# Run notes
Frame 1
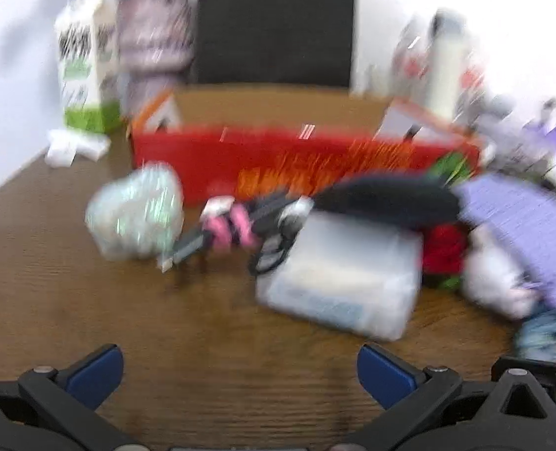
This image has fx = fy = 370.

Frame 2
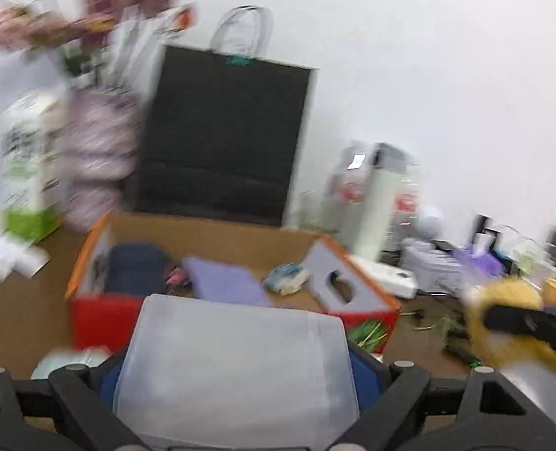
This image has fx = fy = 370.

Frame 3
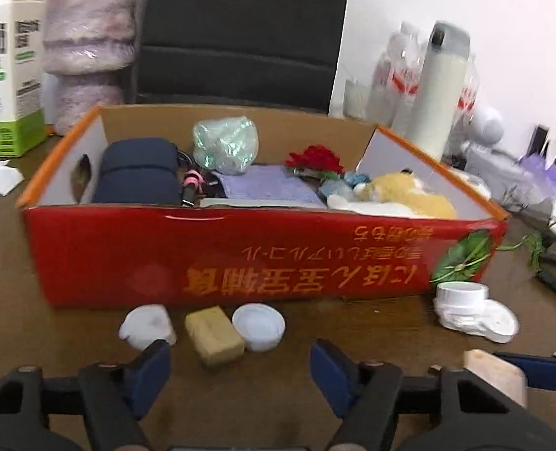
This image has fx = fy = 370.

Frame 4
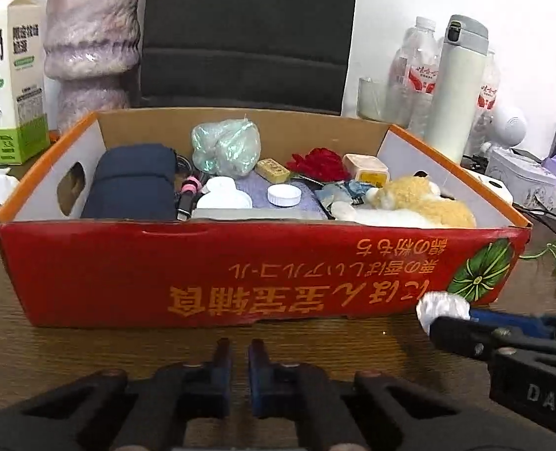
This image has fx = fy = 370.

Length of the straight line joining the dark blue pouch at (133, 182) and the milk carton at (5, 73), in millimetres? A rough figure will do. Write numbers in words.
two hundred forty-five millimetres
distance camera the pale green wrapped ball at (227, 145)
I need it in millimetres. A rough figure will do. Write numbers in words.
three hundred fourteen millimetres
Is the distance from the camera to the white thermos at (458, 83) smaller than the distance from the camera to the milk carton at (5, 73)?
no
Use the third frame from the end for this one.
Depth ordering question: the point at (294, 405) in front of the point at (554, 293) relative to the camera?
yes
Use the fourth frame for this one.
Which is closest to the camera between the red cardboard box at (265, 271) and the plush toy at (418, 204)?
the red cardboard box
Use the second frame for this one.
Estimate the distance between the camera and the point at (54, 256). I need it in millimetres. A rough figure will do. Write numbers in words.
four hundred fifty-one millimetres
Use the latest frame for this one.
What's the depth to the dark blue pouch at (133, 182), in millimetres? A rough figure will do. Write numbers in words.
two hundred fifty-eight millimetres
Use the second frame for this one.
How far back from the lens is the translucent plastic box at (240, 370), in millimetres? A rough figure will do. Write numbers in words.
one hundred fifteen millimetres
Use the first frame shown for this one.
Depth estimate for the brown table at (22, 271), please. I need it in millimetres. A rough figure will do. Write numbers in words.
two hundred eighteen millimetres
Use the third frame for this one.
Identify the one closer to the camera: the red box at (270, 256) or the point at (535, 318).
the red box at (270, 256)
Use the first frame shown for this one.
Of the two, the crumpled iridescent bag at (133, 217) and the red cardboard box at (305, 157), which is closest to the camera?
the crumpled iridescent bag
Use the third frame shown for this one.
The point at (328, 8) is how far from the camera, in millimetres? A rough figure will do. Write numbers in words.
four hundred seven millimetres
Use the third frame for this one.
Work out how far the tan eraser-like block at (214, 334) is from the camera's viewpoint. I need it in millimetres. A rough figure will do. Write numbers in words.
one hundred eighty-five millimetres
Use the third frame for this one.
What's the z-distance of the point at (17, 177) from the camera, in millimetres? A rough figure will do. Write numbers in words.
three hundred nine millimetres
